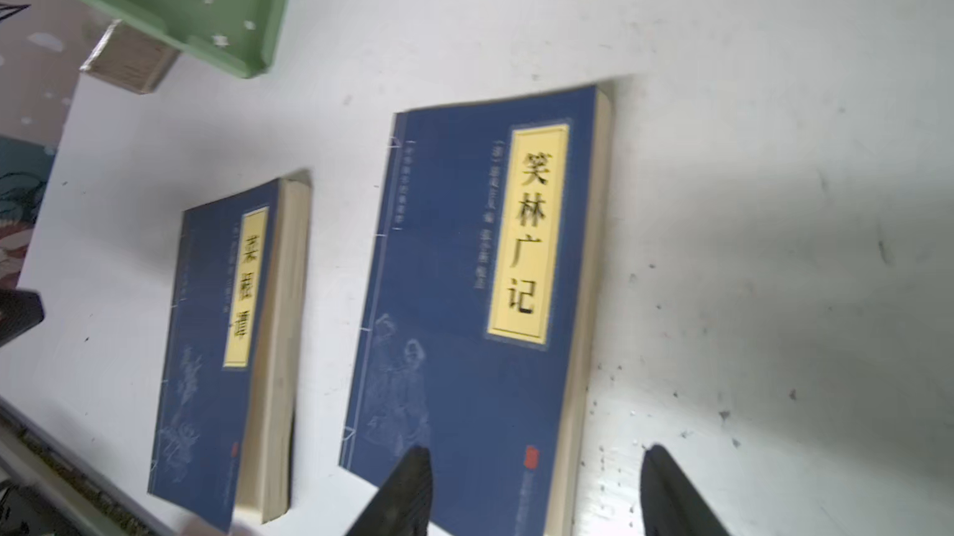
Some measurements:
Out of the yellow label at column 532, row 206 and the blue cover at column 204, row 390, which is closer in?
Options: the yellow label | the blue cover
the yellow label

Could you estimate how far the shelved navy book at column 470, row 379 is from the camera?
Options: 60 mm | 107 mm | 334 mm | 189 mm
189 mm

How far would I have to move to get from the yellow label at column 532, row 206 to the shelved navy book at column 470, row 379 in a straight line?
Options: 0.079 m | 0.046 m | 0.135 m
0.079 m

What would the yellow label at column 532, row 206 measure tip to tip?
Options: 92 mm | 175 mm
92 mm

